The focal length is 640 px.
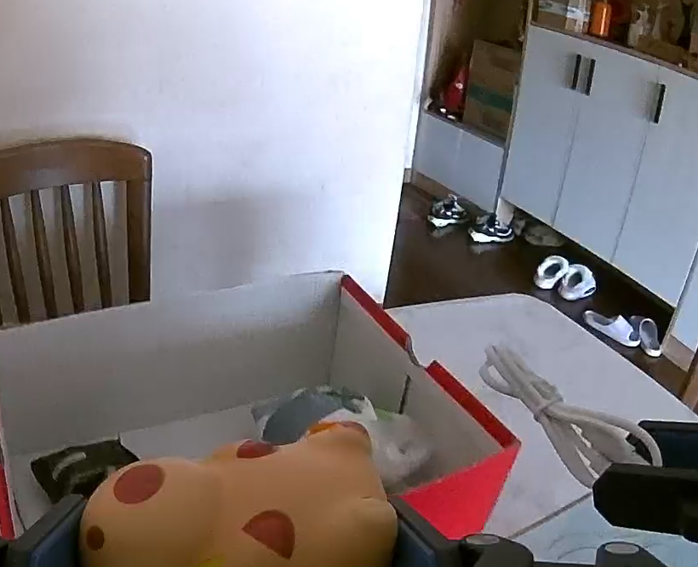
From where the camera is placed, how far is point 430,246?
2.695m

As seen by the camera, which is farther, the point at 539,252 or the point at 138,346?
the point at 539,252

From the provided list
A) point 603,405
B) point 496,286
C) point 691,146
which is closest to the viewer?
point 603,405

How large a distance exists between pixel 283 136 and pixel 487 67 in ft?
5.808

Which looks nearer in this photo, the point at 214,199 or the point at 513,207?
the point at 214,199

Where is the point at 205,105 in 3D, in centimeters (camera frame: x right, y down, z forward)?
(-25.2, -33.0, 111.9)

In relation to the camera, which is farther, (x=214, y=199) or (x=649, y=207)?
(x=649, y=207)

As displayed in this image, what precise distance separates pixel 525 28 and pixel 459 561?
106.25 inches

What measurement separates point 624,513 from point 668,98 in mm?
2226

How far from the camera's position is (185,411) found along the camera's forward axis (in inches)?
18.50

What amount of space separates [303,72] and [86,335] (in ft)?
2.997

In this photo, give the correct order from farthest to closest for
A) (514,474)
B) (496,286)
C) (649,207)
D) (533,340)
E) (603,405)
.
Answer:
(496,286) → (649,207) → (533,340) → (603,405) → (514,474)

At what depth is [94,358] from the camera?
0.408m

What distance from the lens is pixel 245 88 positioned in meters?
1.145

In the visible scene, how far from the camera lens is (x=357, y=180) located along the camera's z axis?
1385 millimetres

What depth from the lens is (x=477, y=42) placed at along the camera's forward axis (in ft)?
8.904

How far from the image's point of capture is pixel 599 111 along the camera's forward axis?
2.244m

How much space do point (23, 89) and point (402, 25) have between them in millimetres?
755

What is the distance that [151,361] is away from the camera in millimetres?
435

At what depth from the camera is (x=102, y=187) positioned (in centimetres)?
105.1

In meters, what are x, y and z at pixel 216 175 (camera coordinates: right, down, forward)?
(-0.249, -0.210, 1.199)

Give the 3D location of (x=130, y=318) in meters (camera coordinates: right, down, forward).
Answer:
(-0.146, 0.023, 0.411)

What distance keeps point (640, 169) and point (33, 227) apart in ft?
6.570
